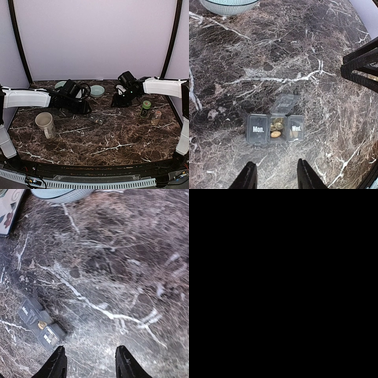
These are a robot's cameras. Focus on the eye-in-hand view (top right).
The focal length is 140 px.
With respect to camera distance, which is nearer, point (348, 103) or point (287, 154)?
point (287, 154)

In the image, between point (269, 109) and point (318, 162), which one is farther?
point (318, 162)

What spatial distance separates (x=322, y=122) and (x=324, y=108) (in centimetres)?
2.7

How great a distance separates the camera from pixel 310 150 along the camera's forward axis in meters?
0.224

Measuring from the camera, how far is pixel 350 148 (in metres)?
0.276

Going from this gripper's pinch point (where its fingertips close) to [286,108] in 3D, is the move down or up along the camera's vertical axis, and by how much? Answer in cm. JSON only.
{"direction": "up", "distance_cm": 3.3}

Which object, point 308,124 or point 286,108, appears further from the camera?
point 308,124

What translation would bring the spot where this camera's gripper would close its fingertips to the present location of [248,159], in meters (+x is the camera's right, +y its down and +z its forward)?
(-0.045, 0.039, 0.082)

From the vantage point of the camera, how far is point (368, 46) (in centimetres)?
16.3

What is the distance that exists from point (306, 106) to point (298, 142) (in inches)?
2.50

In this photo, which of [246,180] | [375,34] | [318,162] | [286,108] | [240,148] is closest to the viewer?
[246,180]

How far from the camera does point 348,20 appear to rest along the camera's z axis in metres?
0.384

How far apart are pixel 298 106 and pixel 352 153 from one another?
7.82 inches

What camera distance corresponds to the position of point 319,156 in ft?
0.761

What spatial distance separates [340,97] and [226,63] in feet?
0.783

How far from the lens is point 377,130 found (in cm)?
35.4

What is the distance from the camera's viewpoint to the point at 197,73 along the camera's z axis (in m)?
0.161

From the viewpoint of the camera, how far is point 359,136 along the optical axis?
0.983 ft

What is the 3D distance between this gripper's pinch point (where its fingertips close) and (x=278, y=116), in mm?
107

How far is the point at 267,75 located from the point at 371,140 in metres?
0.349

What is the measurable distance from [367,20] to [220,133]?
0.687 metres

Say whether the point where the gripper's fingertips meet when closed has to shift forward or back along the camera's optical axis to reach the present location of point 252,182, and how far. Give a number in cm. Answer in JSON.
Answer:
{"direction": "back", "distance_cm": 2.0}

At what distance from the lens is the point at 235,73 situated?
18.7cm

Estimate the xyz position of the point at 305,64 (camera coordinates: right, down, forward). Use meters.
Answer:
(0.041, -0.056, 0.249)

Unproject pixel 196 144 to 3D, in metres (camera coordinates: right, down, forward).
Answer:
(-0.114, 0.067, 0.145)

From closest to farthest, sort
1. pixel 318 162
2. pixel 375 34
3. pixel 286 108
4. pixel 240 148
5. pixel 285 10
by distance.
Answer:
pixel 240 148, pixel 286 108, pixel 318 162, pixel 285 10, pixel 375 34

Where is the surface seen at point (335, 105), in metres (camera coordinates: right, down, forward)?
(0.109, 0.023, 0.270)
